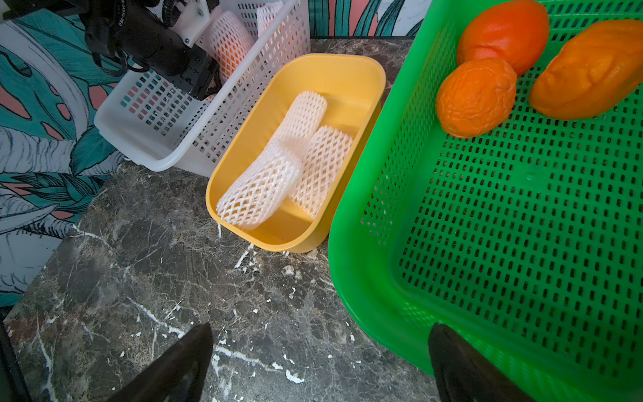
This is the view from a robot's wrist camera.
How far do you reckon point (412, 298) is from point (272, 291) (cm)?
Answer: 15.8 cm.
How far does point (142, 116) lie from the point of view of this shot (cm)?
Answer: 41.3 cm.
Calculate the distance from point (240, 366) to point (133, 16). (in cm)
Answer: 38.6 cm.
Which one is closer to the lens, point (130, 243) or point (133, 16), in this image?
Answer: Point (133, 16).
